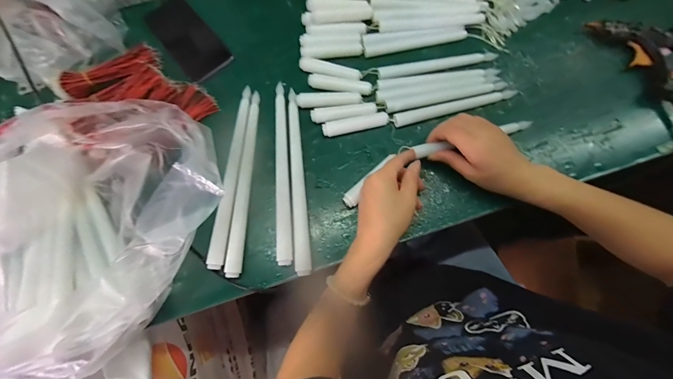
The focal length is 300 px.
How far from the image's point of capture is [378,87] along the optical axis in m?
0.429

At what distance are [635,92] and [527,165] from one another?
205 mm

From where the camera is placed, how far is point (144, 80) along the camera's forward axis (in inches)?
16.78

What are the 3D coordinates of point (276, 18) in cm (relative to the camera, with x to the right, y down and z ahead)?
(-9.3, -26.9, 47.6)

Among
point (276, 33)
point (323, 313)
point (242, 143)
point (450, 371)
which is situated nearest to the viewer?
point (450, 371)

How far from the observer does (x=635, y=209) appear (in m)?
0.340

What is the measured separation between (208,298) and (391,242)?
0.878ft

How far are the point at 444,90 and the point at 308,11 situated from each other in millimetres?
232

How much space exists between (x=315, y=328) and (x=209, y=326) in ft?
1.677

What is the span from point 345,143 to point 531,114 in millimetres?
258

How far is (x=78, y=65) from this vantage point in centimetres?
44.9

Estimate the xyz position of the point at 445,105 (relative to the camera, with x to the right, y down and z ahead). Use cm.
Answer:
(15.2, -11.7, 42.1)

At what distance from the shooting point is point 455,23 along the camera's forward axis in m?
0.452

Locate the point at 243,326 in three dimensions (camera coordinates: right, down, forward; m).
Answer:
(-0.303, 0.443, 0.984)

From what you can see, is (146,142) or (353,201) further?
(353,201)

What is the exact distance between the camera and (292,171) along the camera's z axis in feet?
1.332

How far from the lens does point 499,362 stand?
298 millimetres

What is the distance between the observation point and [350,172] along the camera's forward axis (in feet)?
1.344

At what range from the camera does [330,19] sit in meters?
0.449

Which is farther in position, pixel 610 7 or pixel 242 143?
pixel 610 7

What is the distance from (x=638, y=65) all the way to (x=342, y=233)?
1.539 ft

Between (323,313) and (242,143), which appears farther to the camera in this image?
(242,143)

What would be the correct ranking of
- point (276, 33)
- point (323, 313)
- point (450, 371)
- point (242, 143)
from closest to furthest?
1. point (450, 371)
2. point (323, 313)
3. point (242, 143)
4. point (276, 33)
